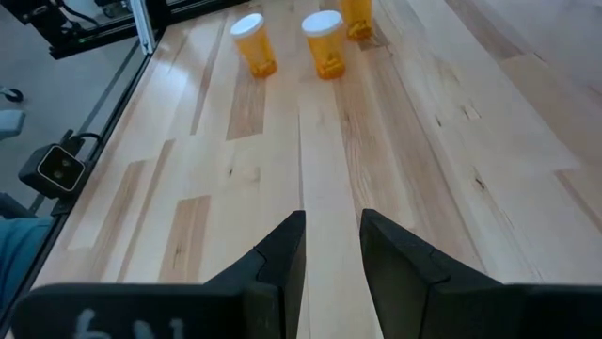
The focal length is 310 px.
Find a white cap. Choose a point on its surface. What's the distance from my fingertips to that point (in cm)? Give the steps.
Where the fingertips would meet: pixel (332, 225), depth ≈ 10.9 cm
White cap: pixel (321, 24), depth ≈ 33.6 cm
Forward = object depth − fingertip depth = 33.6 − 10.9 = 22.7 cm
Right of the fingertips ≈ 1.0 cm
Down from the fingertips ≈ -18.2 cm
Distance = √(forward² + right² + down²) = √(22.7² + 1.0² + (-18.2)²) = 29.1 cm
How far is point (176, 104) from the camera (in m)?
0.442
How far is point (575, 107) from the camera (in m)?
0.264
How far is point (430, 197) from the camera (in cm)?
24.6
